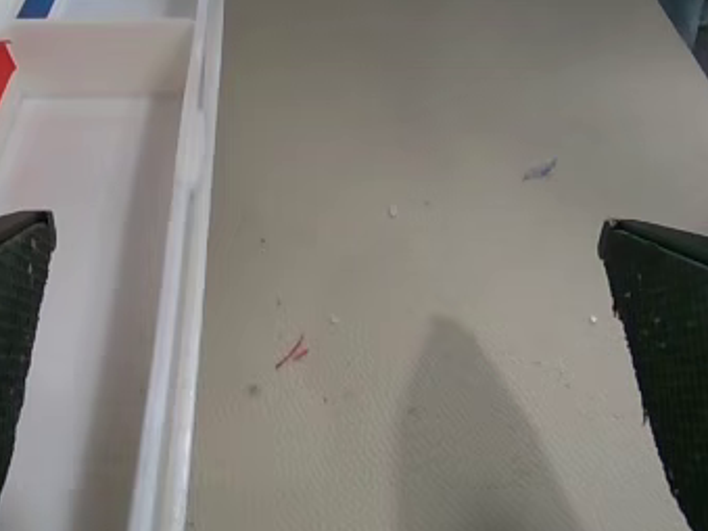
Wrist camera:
Which has the larger depth value, pixel x=420, y=208 or pixel x=111, y=506?
pixel x=420, y=208

Which has the larger depth value, pixel x=468, y=136 or pixel x=193, y=143?
pixel x=468, y=136

Which has the larger depth value, pixel x=571, y=224 or pixel x=180, y=442?
pixel x=571, y=224

